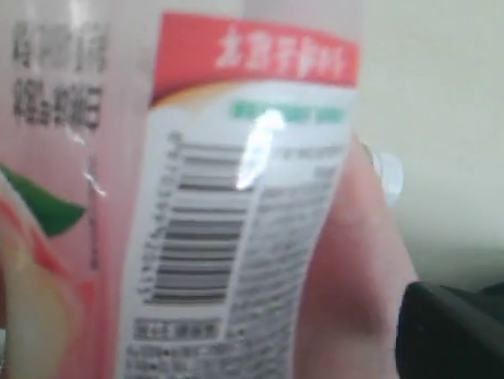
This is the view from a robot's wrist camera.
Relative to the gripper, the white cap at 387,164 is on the right.
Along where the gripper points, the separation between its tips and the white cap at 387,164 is 0.127 m.
